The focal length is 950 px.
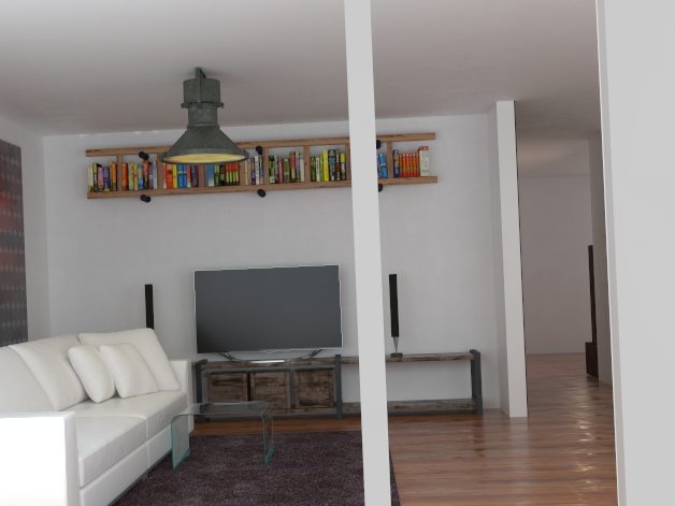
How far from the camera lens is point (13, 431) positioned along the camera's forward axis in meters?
3.95

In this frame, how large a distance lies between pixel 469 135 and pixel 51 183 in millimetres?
3646

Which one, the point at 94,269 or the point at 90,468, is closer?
the point at 90,468

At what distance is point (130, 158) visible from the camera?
8.26 meters

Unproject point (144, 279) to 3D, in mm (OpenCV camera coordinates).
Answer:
(-1676, 234, 8219)

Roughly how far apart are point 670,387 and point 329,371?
4.87 meters

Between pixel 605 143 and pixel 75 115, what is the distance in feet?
16.8

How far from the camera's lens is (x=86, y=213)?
825 centimetres

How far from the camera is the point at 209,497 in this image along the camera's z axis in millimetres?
4926

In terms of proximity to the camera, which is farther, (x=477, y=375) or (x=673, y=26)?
(x=477, y=375)

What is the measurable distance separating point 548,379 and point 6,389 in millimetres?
6653

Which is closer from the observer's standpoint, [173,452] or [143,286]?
[173,452]

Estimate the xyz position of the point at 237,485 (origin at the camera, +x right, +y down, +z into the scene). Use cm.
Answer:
(-55, 128, 521)

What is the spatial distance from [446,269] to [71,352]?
11.3ft

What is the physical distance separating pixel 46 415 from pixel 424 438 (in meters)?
3.30

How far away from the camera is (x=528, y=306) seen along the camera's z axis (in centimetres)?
1369

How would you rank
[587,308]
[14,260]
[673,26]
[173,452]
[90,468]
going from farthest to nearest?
[587,308]
[14,260]
[173,452]
[90,468]
[673,26]

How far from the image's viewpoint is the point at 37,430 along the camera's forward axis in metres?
3.95

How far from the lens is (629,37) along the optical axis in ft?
10.5

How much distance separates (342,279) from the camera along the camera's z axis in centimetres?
818

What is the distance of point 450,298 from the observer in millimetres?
8161

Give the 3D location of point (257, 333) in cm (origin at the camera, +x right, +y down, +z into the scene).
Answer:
(-67, 68, 799)

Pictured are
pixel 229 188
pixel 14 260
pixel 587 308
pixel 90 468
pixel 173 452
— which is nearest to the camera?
pixel 90 468
